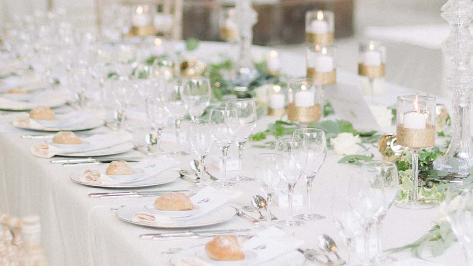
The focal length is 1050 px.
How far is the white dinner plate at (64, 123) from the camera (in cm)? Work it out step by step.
Edge pixels: (12, 124), (104, 120)
True size ~ 28.1 cm
Size in the image = sqrt((104 - 12)**2 + (124 - 120)**2) = 92 px
Distance = focal length * true size / size in the image = 1050 * 28.1 / 92 = 320.7 cm
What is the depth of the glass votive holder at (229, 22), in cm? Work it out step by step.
Edge pixels: (226, 6), (229, 42)
True size ~ 15.9 cm
Size in the image = sqrt((229 - 226)**2 + (42 - 6)**2) = 36 px
Distance = focal length * true size / size in the image = 1050 * 15.9 / 36 = 463.8 cm
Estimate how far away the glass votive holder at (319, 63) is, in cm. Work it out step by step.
Edge pixels: (321, 45), (321, 86)
True size ~ 13.7 cm
Size in the image = 86 - 45 = 41 px
Distance = focal length * true size / size in the image = 1050 * 13.7 / 41 = 350.9 cm
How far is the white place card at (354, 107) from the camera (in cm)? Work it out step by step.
Edge pixels: (336, 84), (366, 131)
True size ~ 18.4 cm
Size in the image = sqrt((366 - 336)**2 + (131 - 84)**2) = 56 px
Distance = focal length * true size / size in the image = 1050 * 18.4 / 56 = 345.0 cm
